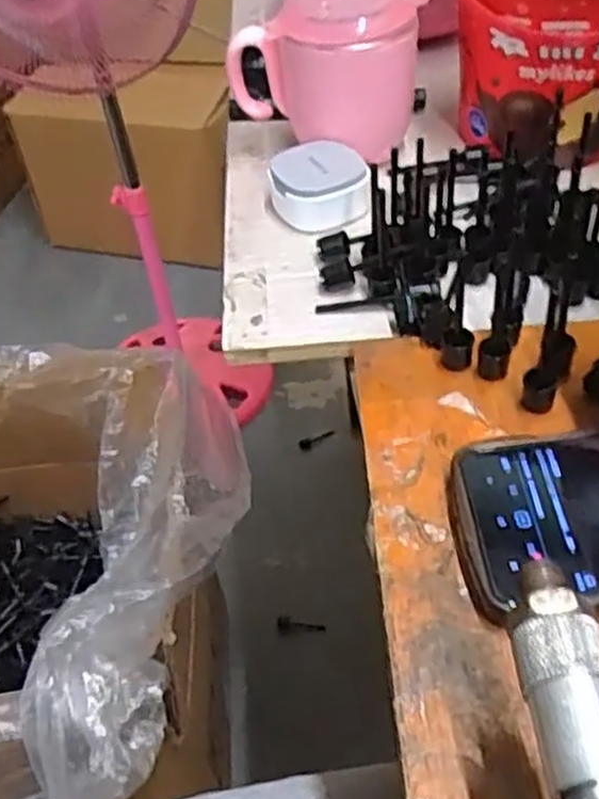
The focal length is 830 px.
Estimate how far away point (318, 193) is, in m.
0.468
